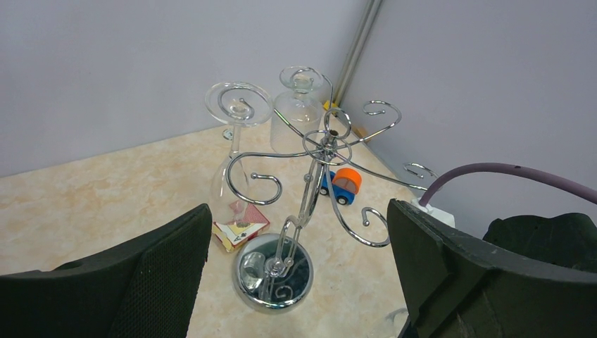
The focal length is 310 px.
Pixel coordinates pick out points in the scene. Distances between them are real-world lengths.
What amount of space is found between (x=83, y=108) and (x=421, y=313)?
0.655 m

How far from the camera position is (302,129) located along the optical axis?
40.6 centimetres

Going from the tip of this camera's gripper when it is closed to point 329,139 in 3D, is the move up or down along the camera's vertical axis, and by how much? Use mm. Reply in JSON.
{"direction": "up", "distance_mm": 51}

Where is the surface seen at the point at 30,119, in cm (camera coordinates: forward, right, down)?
(51.8, -47.0, -8.6)

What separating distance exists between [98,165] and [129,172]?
0.062 m

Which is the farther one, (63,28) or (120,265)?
(63,28)

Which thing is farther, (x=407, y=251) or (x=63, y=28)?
(x=63, y=28)

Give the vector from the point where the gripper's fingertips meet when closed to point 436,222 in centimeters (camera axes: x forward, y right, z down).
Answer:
(-3.7, 4.9, 0.1)

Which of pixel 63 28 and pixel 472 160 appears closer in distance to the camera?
pixel 63 28

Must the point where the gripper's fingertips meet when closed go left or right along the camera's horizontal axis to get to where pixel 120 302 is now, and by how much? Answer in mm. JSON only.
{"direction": "left", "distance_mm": 44}

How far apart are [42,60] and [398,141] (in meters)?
0.797

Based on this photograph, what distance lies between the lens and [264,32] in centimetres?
68.0

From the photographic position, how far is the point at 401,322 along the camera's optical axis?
21.96 inches

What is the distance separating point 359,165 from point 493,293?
30.14 inches

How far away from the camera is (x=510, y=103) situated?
2.054 ft

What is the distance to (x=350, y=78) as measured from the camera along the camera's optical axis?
942 mm

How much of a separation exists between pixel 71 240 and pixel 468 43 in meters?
0.861

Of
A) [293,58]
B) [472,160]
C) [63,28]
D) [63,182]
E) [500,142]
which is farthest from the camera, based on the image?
[293,58]

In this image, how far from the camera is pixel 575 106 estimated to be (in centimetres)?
54.5

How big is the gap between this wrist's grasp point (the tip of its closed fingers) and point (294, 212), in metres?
0.522

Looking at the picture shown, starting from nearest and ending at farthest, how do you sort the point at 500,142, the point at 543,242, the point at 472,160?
the point at 543,242, the point at 500,142, the point at 472,160

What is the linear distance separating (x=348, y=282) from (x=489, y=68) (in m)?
0.531

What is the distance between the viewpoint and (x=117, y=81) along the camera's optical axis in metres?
0.562

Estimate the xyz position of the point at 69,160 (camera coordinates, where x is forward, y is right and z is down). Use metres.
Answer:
(0.610, -0.475, -0.017)

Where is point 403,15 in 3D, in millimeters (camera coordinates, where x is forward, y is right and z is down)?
(751, 247, -383)

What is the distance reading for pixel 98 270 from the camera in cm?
6.9

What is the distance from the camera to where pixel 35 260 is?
476 millimetres
